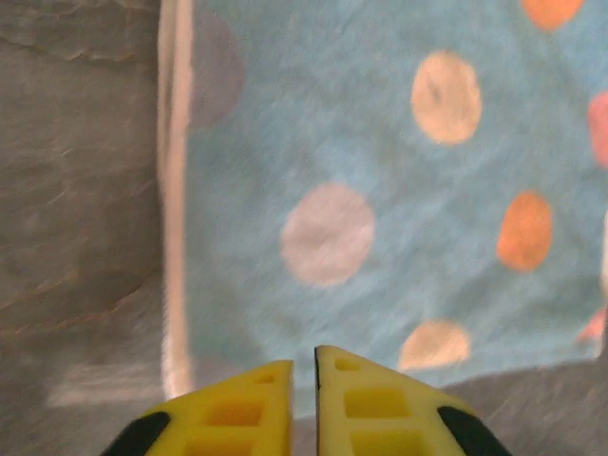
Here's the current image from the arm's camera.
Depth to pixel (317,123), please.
Pixel (317,123) lies at roughly 6.5 inches from the camera.
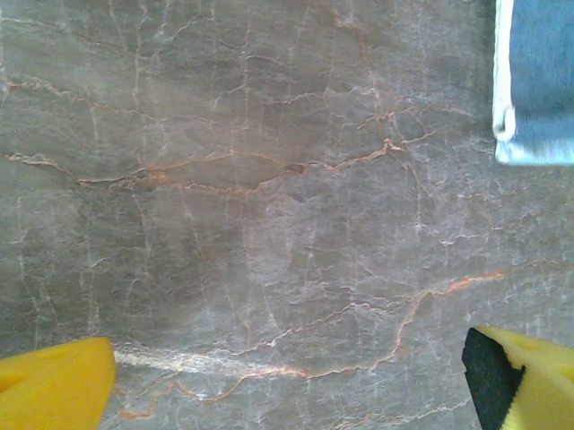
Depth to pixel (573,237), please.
Pixel (573,237) lies at roughly 11.0 inches from the camera.
